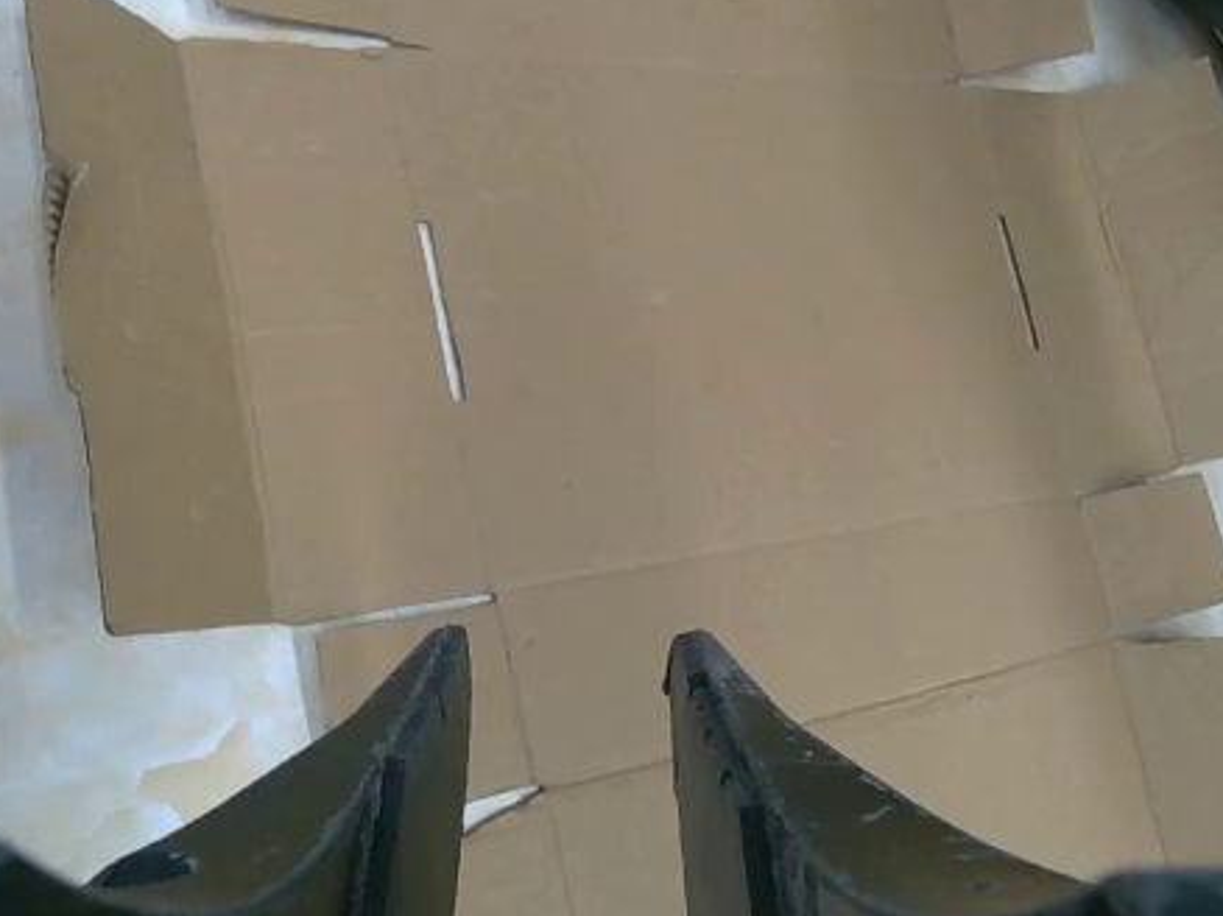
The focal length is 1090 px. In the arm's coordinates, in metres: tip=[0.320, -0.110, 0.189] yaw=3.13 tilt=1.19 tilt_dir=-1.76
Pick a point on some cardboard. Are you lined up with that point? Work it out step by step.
Cardboard: pixel (850, 342)
Going straight down, the gripper lands at: (342, 749)
Offset right in the picture: about 0.180 m
Offset up in the picture: about 0.155 m
Picture right, in the arm's axes = (cos(yaw), sin(yaw)) = (cos(3.13), sin(3.13)) = (-1.000, 0.012)
Picture up, in the arm's axes = (-sin(yaw), cos(yaw)) = (-0.012, -1.000)
Move = offset right * picture right + offset up * picture up = 0.180 * (-1.000, 0.012) + 0.155 * (-0.012, -1.000) = (-0.182, -0.153) m
New position = tip + move = (0.320, -0.110) + (-0.182, -0.153) = (0.138, -0.263) m
Distance to move = sqrt((-0.182)^2 + (-0.153)^2) = 0.238 m
Lined up (within 0.02 m)? 0.238 >= 0.02, so no
